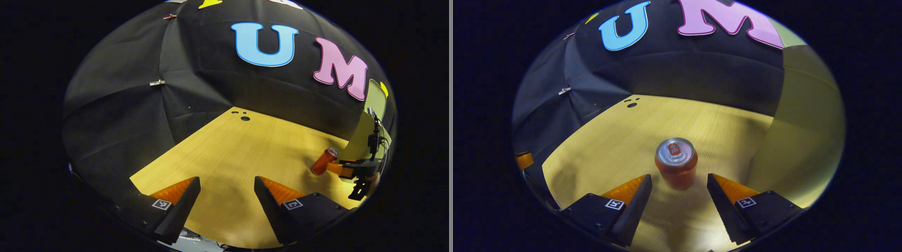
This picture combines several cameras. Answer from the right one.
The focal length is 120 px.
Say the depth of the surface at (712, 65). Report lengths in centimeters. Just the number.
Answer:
30
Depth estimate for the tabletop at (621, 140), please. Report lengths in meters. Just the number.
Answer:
0.34
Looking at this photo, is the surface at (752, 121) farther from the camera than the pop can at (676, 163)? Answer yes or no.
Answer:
yes
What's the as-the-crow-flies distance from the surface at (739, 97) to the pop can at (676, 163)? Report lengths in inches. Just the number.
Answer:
15
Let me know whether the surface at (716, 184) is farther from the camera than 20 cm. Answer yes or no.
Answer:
no
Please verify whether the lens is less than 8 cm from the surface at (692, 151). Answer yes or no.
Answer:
no
